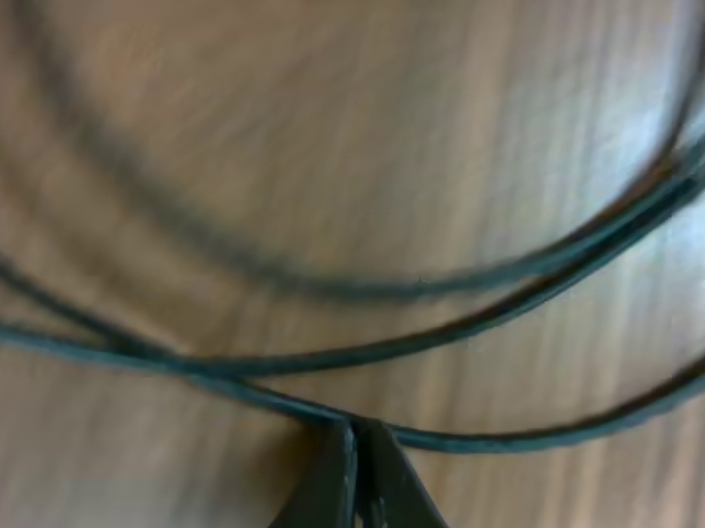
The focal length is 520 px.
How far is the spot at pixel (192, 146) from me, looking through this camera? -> 10.7 cm
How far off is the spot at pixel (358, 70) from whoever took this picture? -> 10.7 cm
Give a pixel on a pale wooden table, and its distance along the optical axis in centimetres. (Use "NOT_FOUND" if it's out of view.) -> (97, 463), 10.4 cm
